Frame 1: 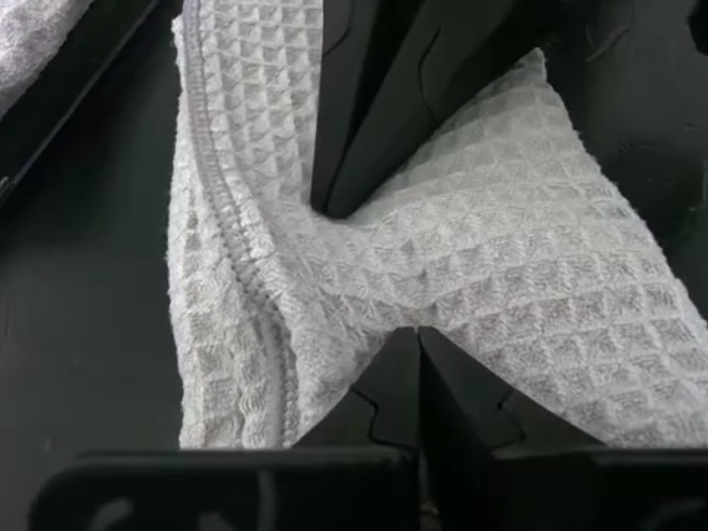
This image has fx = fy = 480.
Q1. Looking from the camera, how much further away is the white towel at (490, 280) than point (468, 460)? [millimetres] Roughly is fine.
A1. 48mm.

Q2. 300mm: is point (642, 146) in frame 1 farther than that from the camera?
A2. No.

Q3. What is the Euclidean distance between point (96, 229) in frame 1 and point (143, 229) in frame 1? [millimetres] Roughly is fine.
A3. 14mm.

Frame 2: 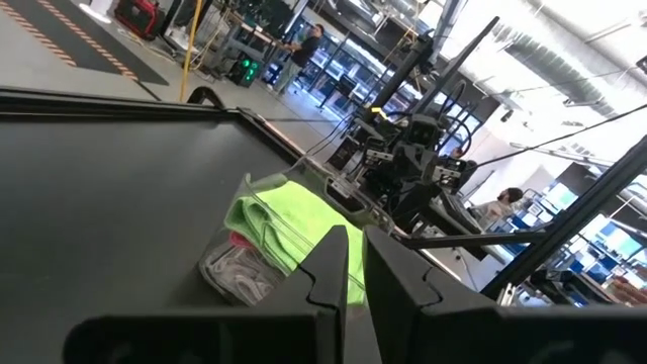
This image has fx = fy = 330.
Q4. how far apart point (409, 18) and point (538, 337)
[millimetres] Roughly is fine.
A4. 4878mm.

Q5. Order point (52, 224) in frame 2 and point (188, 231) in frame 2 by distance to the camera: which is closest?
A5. Point (52, 224) in frame 2.

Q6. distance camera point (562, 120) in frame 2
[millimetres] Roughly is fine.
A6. 3993mm.

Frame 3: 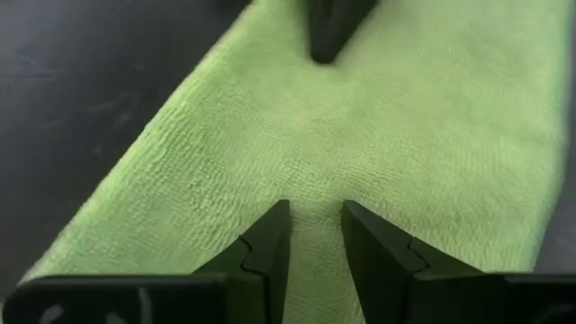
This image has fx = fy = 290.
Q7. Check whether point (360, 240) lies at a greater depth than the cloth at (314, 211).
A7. No.

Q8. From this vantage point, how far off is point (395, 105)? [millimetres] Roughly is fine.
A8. 137mm.

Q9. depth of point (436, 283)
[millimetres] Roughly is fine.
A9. 49mm.

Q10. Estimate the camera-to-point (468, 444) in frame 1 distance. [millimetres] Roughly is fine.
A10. 65mm.

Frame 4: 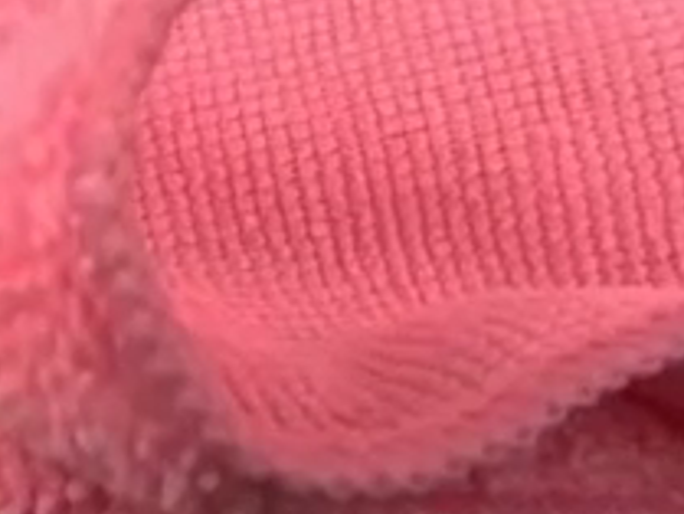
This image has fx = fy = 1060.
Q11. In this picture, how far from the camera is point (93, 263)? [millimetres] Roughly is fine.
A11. 74mm.

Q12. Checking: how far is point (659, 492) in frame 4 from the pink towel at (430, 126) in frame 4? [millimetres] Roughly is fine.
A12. 40mm.

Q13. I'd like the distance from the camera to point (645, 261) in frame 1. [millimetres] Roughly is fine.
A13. 108mm.

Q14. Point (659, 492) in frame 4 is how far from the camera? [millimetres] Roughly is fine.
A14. 88mm.

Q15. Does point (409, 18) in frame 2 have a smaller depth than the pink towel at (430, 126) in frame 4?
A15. No.

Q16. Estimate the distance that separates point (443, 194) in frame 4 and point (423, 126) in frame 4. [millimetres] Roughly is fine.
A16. 7mm.

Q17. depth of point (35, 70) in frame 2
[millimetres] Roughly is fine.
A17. 1864mm.

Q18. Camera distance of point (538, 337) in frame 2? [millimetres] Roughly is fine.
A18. 36mm.

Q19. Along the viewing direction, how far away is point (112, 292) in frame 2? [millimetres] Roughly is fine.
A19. 240mm.

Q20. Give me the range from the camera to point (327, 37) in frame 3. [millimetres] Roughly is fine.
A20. 134mm.

